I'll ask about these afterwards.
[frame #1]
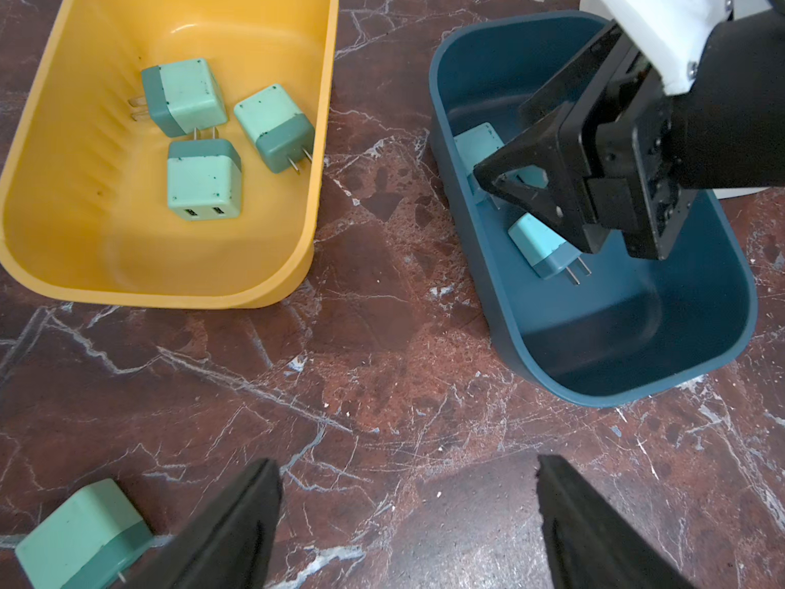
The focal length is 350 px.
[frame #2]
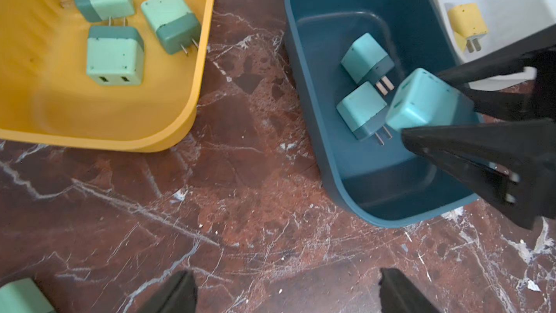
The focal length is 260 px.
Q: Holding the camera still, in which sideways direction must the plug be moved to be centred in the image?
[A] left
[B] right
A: A
